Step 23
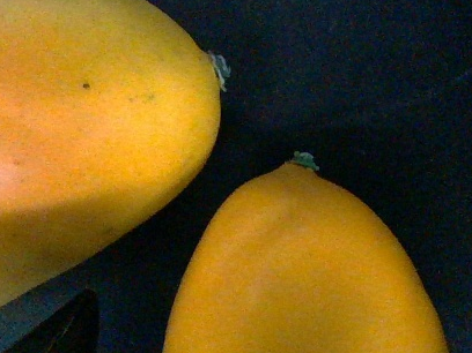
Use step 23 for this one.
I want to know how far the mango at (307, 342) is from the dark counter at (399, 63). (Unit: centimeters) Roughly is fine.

8 centimeters

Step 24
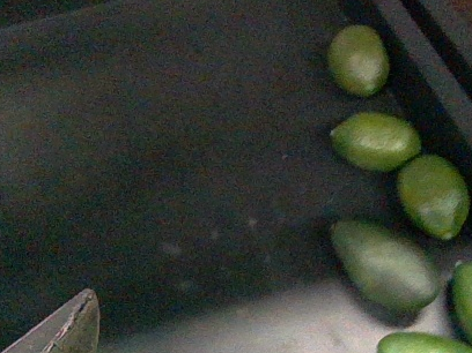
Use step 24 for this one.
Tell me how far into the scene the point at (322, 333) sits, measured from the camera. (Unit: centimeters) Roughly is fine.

37 centimeters

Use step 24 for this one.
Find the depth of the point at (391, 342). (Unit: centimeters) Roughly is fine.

31 centimeters

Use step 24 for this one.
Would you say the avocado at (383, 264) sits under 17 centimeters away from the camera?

no

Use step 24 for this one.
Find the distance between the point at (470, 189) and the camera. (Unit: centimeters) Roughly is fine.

38 centimeters

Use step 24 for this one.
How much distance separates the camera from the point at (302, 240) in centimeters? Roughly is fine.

43 centimeters

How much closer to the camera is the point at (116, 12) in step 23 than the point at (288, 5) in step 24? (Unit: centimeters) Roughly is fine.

56 centimeters

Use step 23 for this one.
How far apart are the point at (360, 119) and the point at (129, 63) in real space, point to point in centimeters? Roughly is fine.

7 centimeters

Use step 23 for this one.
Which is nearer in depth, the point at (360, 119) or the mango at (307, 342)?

the mango at (307, 342)

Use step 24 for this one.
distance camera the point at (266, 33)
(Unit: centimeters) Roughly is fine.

62 centimeters

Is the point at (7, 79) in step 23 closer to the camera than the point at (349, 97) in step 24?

yes

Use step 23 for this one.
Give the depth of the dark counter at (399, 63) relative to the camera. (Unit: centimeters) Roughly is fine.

12 centimeters

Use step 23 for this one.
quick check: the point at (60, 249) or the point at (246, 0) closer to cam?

the point at (60, 249)

